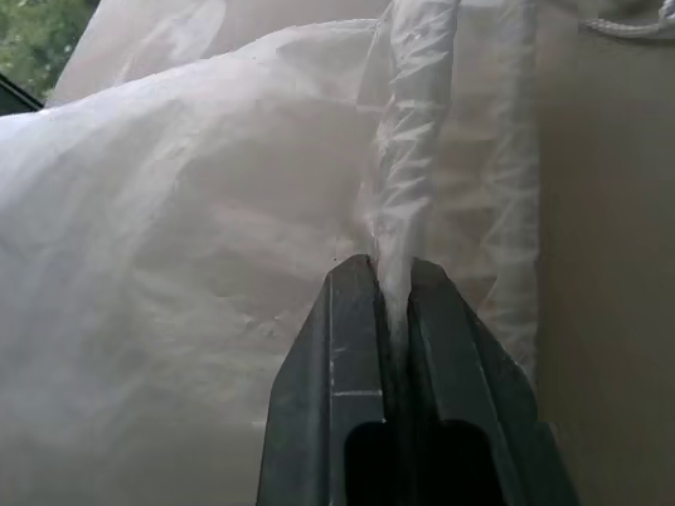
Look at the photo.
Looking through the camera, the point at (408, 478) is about 7 centimetres away.
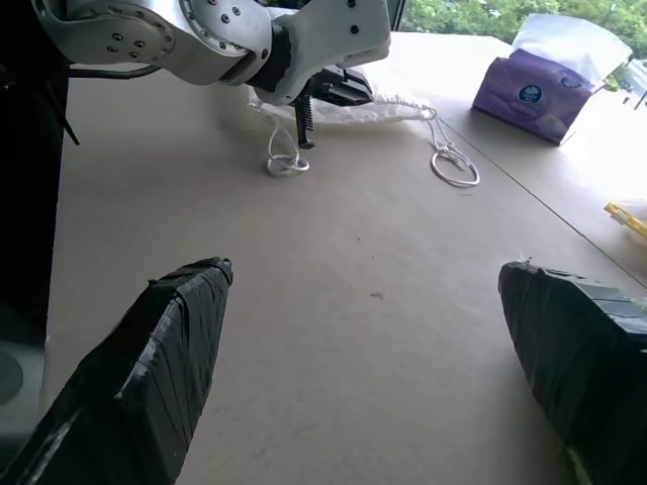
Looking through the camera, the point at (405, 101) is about 45 centimetres away.
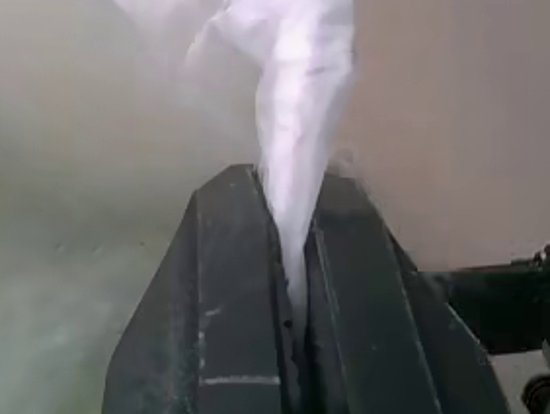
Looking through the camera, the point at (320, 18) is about 9 centimetres away.
